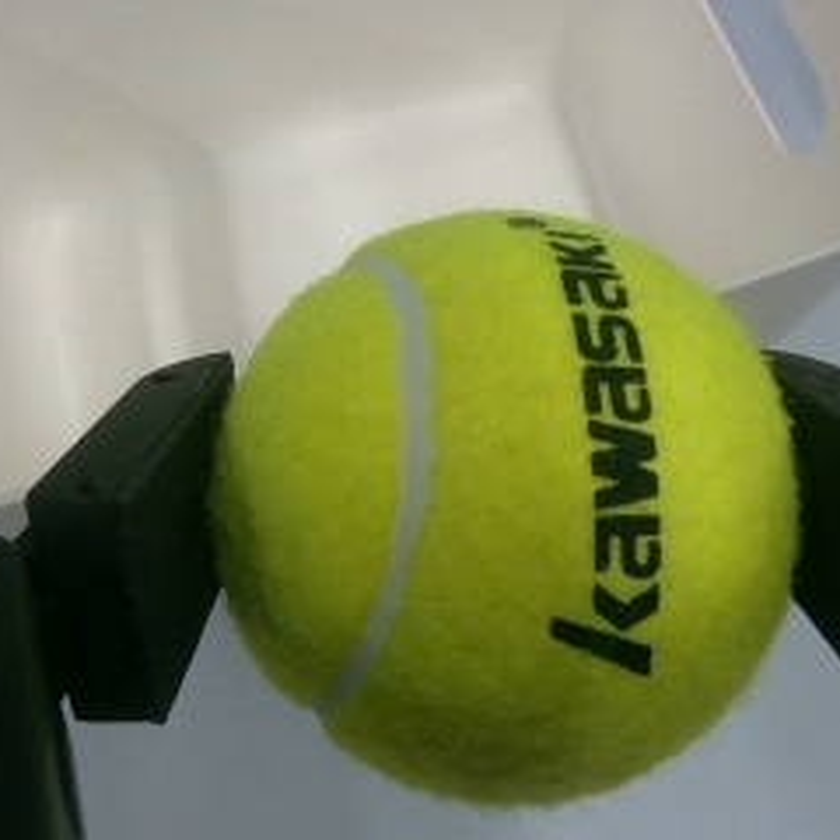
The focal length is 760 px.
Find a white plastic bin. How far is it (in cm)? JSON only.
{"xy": [124, 162], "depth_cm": 29.5}
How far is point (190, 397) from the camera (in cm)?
8.9
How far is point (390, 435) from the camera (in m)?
0.073
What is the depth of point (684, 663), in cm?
7.2
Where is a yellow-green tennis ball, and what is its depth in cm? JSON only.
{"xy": [505, 491], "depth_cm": 7.0}
